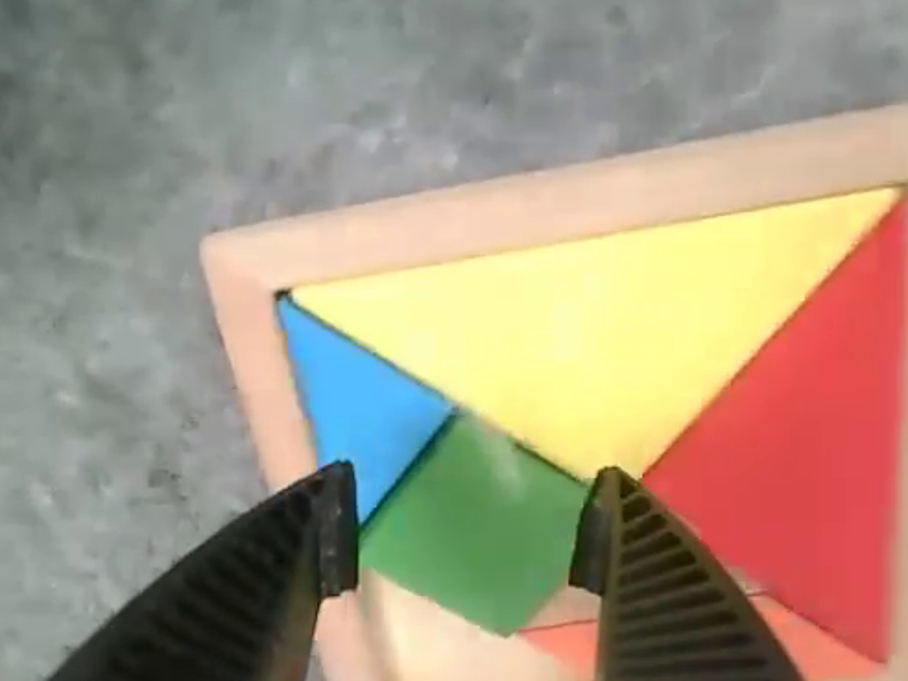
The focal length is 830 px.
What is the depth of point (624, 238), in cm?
13.3
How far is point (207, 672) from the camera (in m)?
0.09
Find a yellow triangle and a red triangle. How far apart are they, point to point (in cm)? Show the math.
Yellow triangle: at (593, 346), depth ≈ 14.0 cm
Red triangle: at (781, 475), depth ≈ 15.0 cm
Offset in the image plane ≈ 4.3 cm
Depth offset = 15.0 - 14.0 = 1.0 cm
Distance = √(offset in the image plane² + depth offset²) = √(4.3² + 1.0²) = 4.4 cm
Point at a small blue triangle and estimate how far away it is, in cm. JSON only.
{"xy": [371, 416], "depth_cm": 14.4}
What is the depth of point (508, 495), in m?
0.15
